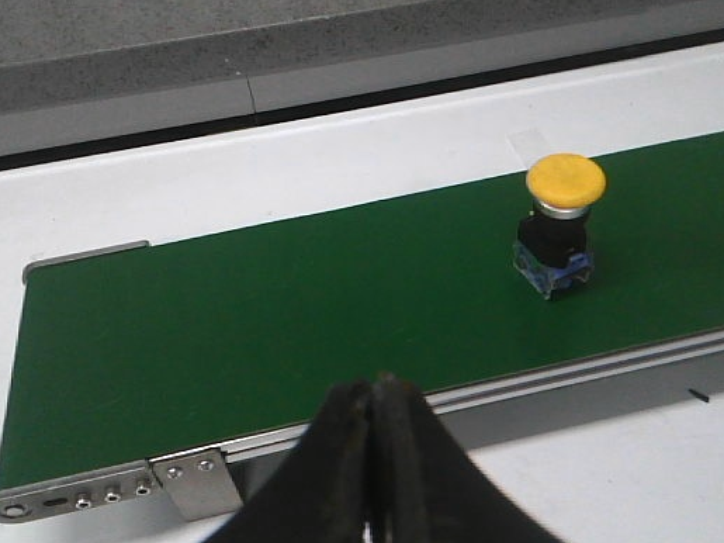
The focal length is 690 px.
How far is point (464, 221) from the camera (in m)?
0.431
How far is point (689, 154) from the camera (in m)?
0.457
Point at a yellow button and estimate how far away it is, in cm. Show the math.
Location: (564, 180)
Opposite edges: (526, 181), (605, 181)
Apparent span = 605 - 526 = 79 px
Actual span ≈ 3.7 cm
Depth = focal length * actual span / apparent span = 690 * 3.7 / 79 = 32.3 cm
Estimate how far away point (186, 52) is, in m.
0.558
